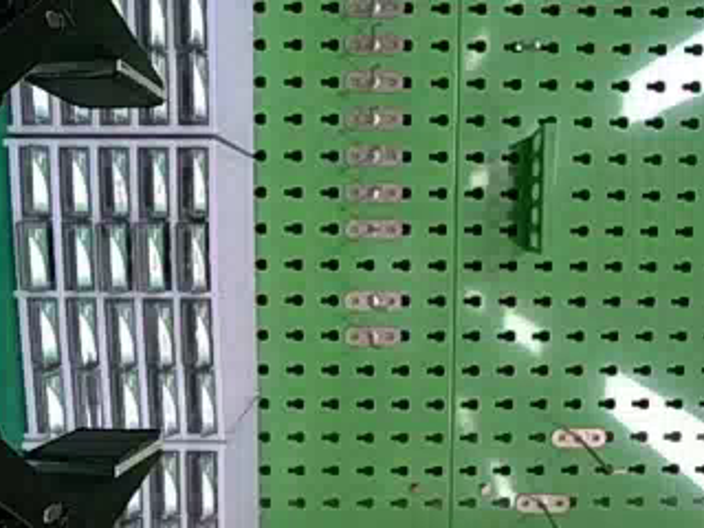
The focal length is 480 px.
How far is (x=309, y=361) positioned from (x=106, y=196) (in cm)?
32.9

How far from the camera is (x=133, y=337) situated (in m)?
0.532

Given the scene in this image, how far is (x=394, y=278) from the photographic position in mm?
662

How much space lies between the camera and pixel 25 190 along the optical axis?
528 millimetres

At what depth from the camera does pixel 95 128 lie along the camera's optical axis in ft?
1.720

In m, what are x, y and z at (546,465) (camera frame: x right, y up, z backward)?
(0.283, -0.293, -0.665)

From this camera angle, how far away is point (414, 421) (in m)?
0.674

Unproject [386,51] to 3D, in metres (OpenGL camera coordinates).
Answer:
(0.047, 0.288, -0.644)

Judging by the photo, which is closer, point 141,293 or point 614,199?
point 141,293

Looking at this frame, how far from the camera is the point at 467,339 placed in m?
0.660

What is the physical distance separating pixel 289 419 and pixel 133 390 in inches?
8.98

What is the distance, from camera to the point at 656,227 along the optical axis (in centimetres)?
63.6

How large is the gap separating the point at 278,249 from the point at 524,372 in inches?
15.31

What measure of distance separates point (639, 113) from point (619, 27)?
0.119 meters

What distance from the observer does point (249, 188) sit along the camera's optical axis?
641mm

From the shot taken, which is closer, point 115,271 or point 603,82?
point 115,271

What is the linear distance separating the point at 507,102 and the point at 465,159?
0.316ft

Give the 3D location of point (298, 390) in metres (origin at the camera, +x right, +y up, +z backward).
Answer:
(-0.075, -0.180, -0.683)

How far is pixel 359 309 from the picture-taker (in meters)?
0.668

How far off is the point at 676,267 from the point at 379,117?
1.548 ft

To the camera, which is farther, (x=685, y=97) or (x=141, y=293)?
(x=685, y=97)
